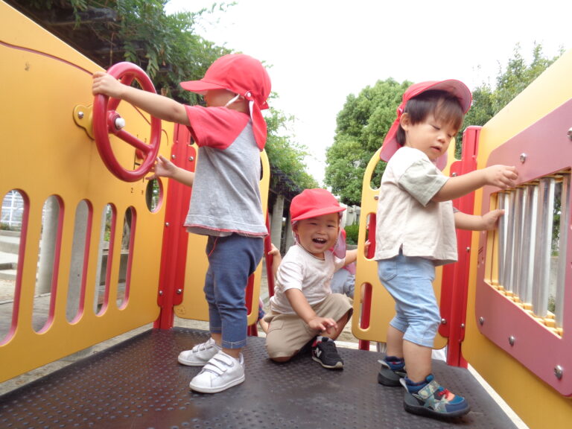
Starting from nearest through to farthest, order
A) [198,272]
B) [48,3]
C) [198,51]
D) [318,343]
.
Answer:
[318,343] → [198,272] → [48,3] → [198,51]

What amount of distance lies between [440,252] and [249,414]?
2.49 feet

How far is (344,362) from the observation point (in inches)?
67.2

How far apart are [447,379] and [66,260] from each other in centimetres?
138

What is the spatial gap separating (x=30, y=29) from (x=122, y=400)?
3.30 feet

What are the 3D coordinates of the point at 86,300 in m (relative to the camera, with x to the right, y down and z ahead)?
(-0.69, 0.30, 1.50)

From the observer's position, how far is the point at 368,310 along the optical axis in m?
2.00

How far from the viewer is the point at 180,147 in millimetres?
2049

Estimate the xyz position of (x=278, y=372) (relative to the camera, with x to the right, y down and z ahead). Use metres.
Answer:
(-0.03, 0.56, 1.55)

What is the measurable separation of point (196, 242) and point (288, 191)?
9463 mm

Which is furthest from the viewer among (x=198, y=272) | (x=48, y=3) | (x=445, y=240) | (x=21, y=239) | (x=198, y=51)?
(x=198, y=51)

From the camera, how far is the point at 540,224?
118 cm

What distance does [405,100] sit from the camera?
1525 mm

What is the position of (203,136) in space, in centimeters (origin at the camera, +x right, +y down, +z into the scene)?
(-25, -23, 132)

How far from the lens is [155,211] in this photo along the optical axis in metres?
1.96

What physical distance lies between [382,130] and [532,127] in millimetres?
15342

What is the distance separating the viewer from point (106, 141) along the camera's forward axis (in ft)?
4.22

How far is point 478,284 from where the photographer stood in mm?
1593

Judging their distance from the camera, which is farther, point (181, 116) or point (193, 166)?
point (193, 166)

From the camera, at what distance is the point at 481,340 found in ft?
5.19

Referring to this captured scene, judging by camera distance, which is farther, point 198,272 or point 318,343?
point 198,272

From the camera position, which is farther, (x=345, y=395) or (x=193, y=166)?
(x=193, y=166)

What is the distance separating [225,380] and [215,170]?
656 mm
